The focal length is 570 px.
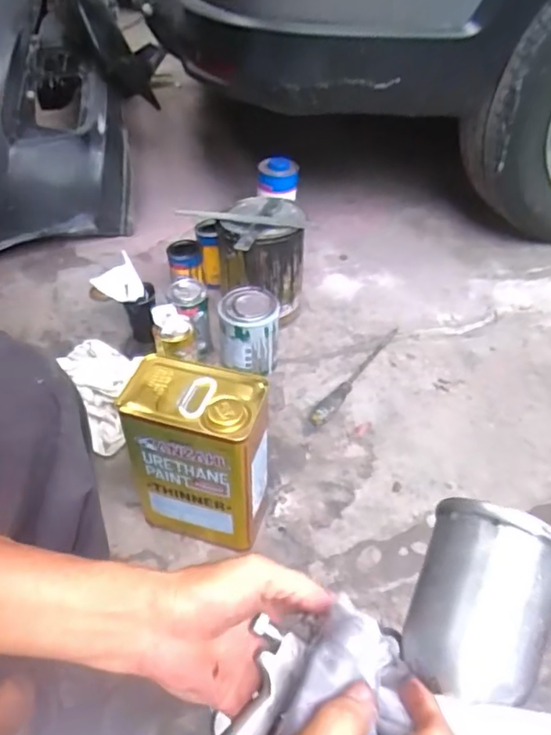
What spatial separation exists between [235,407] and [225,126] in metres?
1.27

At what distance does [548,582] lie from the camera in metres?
0.34

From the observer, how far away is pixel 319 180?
150.9cm

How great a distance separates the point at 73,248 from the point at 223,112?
626mm

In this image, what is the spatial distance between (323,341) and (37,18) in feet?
3.50

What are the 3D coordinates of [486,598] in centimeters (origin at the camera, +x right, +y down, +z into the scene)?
(11.9, 13.2, 33.8)

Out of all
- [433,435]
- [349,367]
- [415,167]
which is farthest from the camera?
[415,167]

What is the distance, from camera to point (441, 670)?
329 millimetres

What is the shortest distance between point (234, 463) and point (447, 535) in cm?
32.7

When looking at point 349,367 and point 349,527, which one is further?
point 349,367

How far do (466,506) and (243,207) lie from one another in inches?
32.37

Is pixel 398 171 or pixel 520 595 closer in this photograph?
pixel 520 595

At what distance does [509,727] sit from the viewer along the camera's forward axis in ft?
1.02

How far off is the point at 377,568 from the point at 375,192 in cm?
100.5

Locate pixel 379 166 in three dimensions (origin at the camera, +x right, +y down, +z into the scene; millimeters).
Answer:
(256, -508, 1498)

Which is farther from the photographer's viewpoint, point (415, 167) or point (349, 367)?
point (415, 167)

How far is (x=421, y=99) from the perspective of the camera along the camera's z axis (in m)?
1.08

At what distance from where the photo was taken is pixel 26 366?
390mm

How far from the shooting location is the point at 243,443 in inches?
24.71

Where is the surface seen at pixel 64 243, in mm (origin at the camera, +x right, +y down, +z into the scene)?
(-507, -298, 1337)

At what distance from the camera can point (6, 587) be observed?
1.028 ft

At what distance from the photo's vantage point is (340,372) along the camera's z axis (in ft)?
3.45

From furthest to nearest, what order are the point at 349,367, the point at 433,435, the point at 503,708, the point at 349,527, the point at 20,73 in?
the point at 20,73 → the point at 349,367 → the point at 433,435 → the point at 349,527 → the point at 503,708
